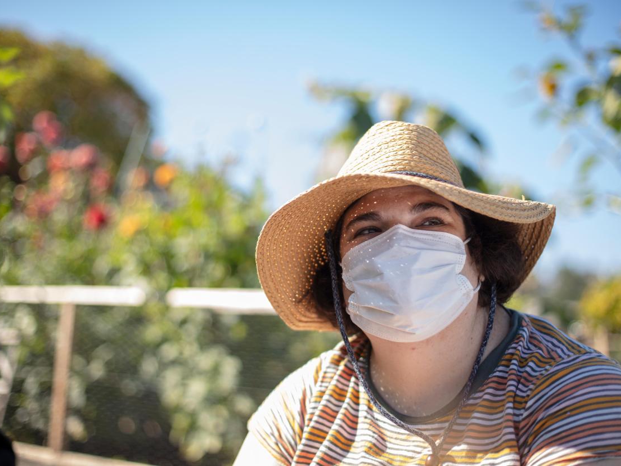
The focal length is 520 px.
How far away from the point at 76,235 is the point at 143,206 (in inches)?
29.0

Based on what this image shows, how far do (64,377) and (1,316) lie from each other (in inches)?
20.2

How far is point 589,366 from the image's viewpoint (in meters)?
1.21

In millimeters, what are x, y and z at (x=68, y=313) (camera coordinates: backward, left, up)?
(-3224, 1501, -498)

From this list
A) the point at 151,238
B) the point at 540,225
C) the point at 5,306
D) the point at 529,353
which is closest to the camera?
the point at 529,353

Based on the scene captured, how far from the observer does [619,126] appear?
7.27ft

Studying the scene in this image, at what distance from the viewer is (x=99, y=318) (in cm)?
340

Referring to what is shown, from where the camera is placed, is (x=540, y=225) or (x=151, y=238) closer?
(x=540, y=225)

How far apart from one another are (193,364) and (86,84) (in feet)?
60.1

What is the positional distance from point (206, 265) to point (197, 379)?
822 mm

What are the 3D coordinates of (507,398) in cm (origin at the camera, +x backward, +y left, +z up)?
(-129, -49, -41)

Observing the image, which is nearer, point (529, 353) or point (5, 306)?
point (529, 353)

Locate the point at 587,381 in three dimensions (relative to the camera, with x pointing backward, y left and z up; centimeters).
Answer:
(-117, -63, -34)

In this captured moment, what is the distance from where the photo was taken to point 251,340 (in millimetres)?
3174

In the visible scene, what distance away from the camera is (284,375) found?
311 centimetres

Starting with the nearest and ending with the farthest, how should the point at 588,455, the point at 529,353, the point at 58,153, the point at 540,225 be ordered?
the point at 588,455
the point at 529,353
the point at 540,225
the point at 58,153

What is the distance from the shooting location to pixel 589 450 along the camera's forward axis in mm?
1067

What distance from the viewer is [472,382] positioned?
1386 millimetres

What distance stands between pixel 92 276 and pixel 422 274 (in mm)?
3412

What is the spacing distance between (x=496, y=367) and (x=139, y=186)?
4398 mm

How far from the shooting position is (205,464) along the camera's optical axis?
3.18m

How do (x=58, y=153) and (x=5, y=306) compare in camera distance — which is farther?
(x=58, y=153)

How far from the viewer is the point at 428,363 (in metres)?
1.47
